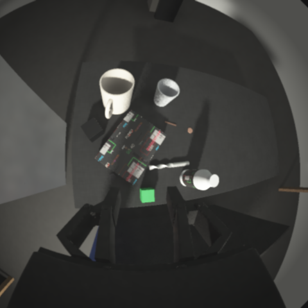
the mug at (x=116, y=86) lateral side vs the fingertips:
left
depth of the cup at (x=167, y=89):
41 cm
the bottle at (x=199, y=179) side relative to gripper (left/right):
right
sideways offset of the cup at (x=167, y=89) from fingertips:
8 cm right
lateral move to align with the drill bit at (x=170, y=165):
8 cm right
